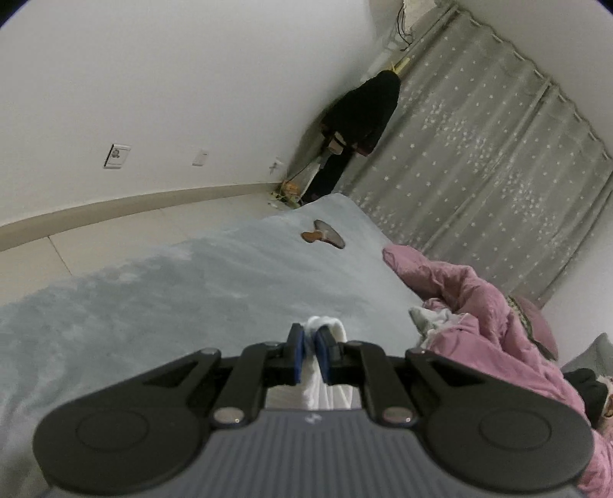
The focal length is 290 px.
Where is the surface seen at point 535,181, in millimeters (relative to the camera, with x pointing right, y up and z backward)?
(2049, 728, -1954)

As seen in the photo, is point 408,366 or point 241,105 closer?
point 408,366

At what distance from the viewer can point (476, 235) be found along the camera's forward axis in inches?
88.95

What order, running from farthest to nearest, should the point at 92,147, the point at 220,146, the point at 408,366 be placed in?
1. the point at 220,146
2. the point at 92,147
3. the point at 408,366

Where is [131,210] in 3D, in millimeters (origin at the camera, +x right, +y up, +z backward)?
(-793, 214, -1036)

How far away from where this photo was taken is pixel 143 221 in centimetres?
107.4

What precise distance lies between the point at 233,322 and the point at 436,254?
2400mm

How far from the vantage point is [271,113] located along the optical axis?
5.046ft

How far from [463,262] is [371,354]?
2.644m

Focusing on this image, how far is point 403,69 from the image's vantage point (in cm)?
203.8

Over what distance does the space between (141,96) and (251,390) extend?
102.9 centimetres

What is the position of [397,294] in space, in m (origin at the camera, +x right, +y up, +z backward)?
(0.281, -0.115, -0.921)

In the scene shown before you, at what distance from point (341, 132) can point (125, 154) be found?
5.535 feet

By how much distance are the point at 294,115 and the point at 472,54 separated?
184.1 centimetres

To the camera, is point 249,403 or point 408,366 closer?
point 249,403

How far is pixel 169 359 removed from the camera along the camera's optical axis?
0.250m

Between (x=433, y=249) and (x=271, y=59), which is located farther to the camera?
(x=433, y=249)

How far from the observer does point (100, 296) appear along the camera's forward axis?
236 millimetres

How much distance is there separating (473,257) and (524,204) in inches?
28.61

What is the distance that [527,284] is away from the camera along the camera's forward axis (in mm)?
2226

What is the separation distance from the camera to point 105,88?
0.547m

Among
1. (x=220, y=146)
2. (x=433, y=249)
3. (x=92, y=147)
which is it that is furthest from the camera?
(x=433, y=249)

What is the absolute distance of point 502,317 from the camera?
28.75 inches
